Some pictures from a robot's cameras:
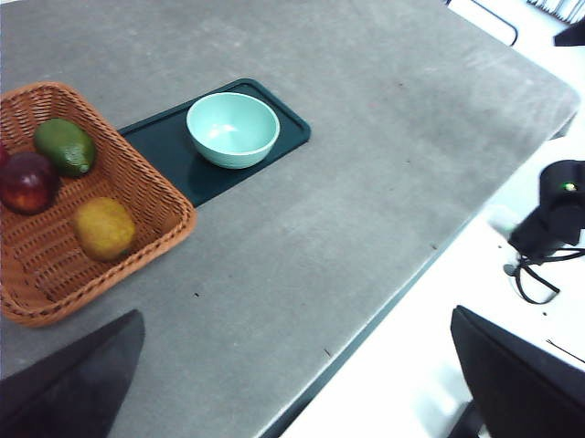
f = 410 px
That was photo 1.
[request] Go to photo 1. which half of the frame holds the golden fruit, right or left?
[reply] left
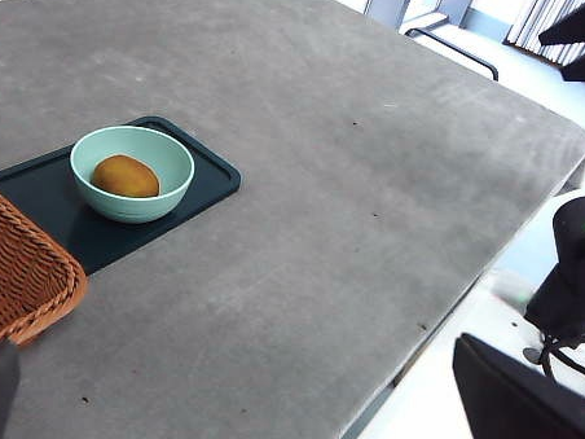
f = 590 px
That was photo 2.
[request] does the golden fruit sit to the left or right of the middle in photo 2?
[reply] left
